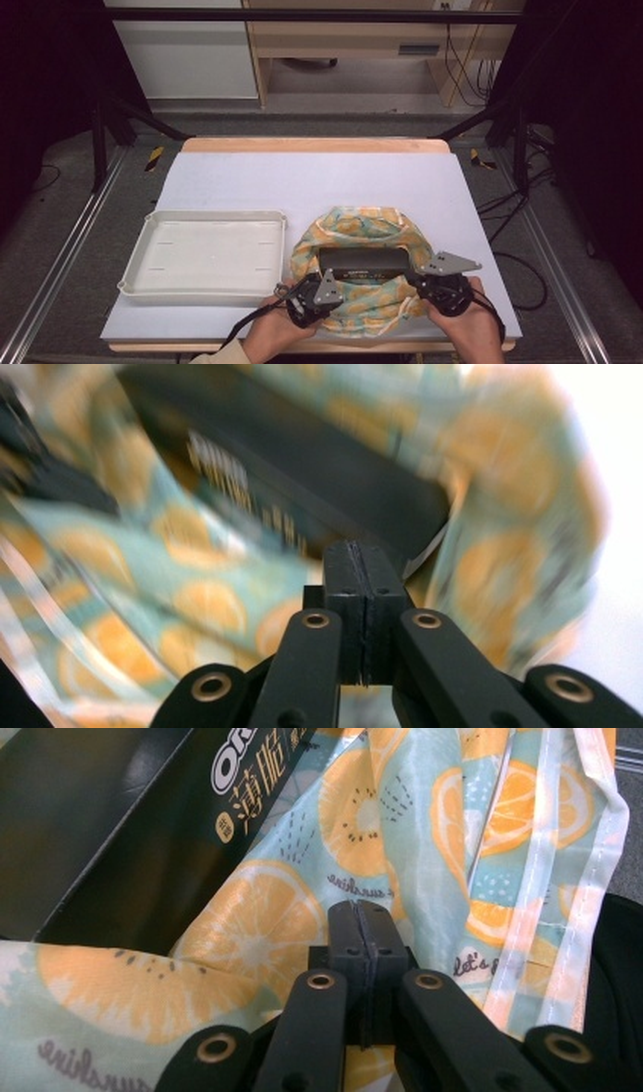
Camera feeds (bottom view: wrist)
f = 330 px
Query: What distance is the point at (x=334, y=946) from the camera at? No need to be exact. Say it as you would aloud.
Result: Three inches
Query: Taking 9 inches as the threshold, is the point at (x=431, y=948) beyond it from the camera? Yes or no?
Result: No
Query: In this image, which is closer: the point at (x=297, y=1051) or the point at (x=400, y=1009)?
Result: The point at (x=297, y=1051)
